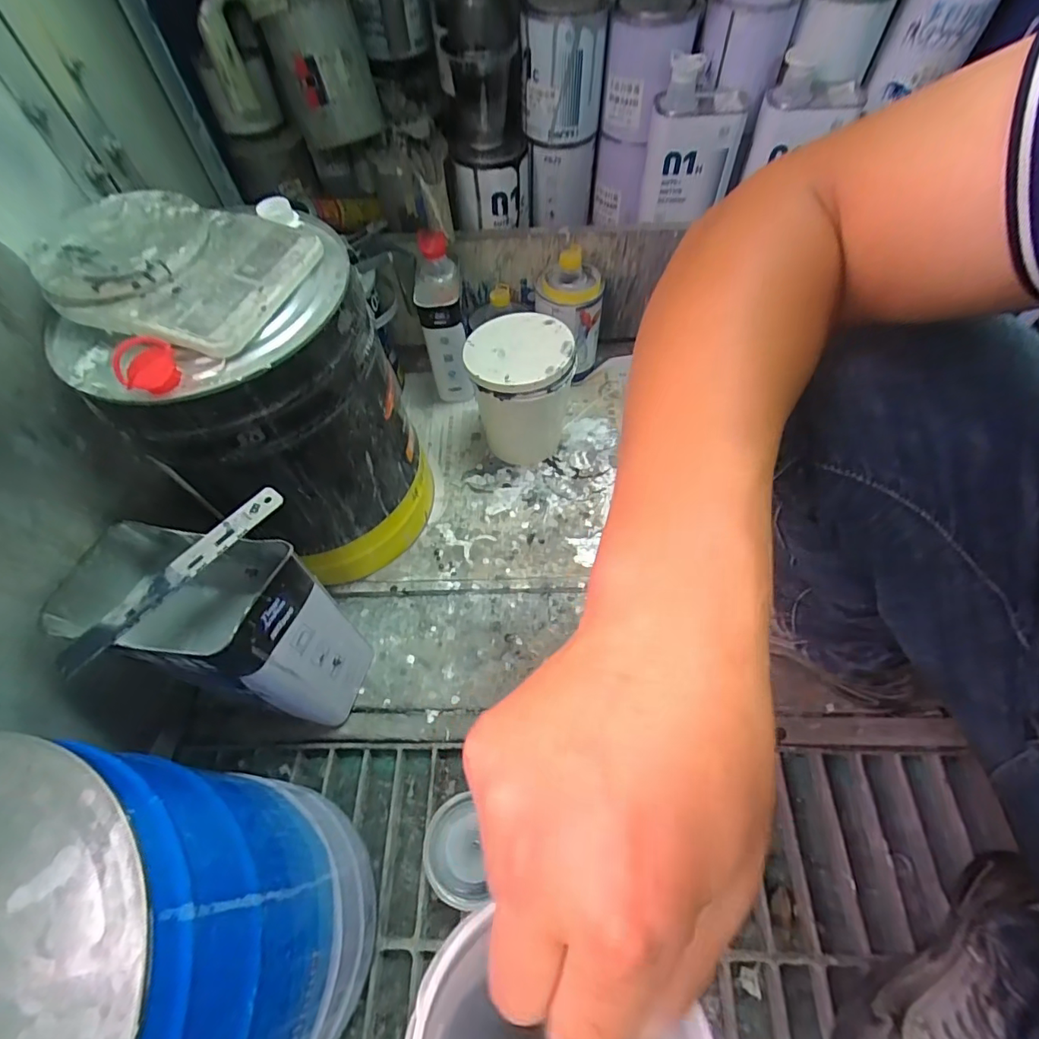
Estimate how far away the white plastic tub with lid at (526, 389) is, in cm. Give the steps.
Edge pixels: (518, 312), (519, 466)
Physical size ≈ 23.5 cm
Size in the image = √((519 - 518)² + (466 - 312)²) = 154 px
Focal length ≈ 520 px
Distance = focal length × physical size / size in the image = 520 × 23.5 / 154 = 79.4 cm
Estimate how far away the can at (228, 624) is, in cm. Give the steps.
Edge pixels: (77, 561), (372, 660)
Physical size ≈ 33.6 cm
Size in the image = √((372 - 77)² + (660 - 561)²) = 311 px
Distance = focal length × physical size / size in the image = 520 × 33.6 / 311 = 56.2 cm
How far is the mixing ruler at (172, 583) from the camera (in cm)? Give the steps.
Edge pixels: (59, 670), (278, 491)
Physical size ≈ 23.8 cm
Size in the image = √((278 - 59)² + (670 - 491)²) = 283 px
Distance = focal length × physical size / size in the image = 520 × 23.8 / 283 = 43.7 cm
